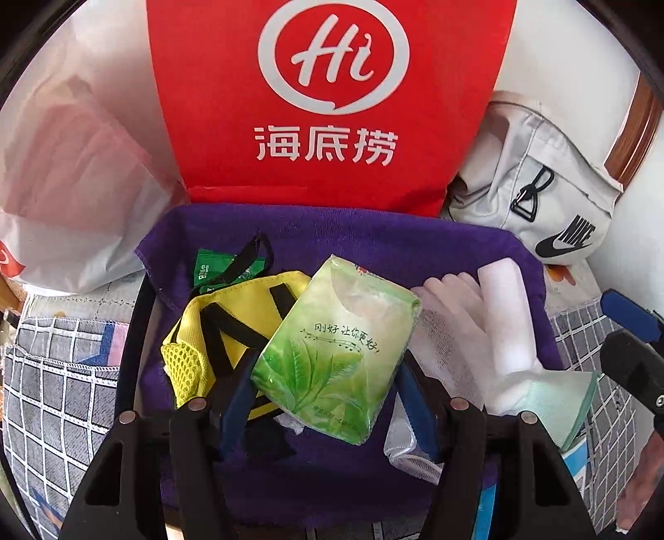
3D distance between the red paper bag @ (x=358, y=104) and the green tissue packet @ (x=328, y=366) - 15 centimetres.
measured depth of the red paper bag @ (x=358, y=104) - 13 centimetres.
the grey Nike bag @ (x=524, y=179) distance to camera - 18 centimetres.
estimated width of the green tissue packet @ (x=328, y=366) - 5 centimetres.
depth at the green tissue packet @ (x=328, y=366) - 10 centimetres.
